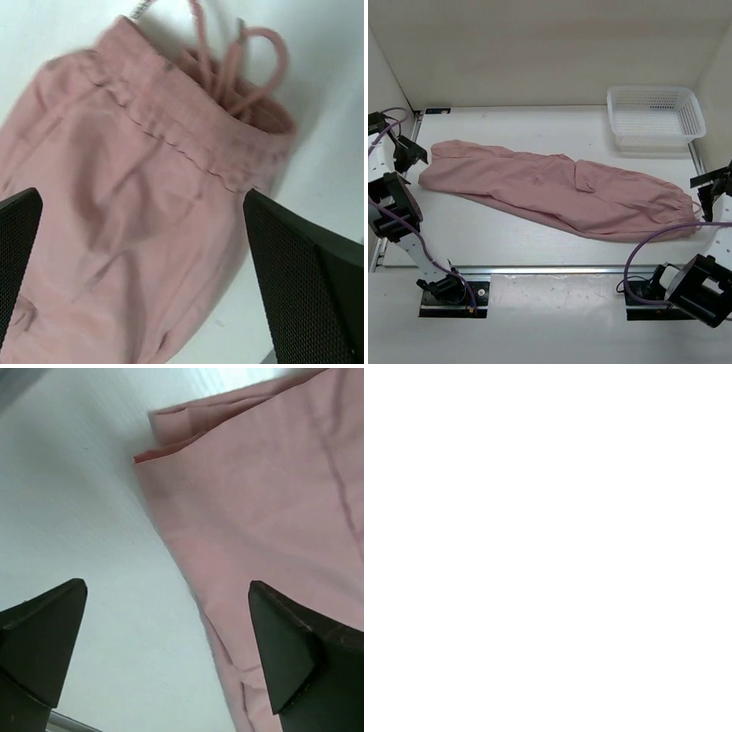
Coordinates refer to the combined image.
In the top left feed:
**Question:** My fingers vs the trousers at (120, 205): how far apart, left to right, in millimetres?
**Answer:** Left 23 millimetres.

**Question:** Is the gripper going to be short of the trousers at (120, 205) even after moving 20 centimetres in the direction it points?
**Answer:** No.

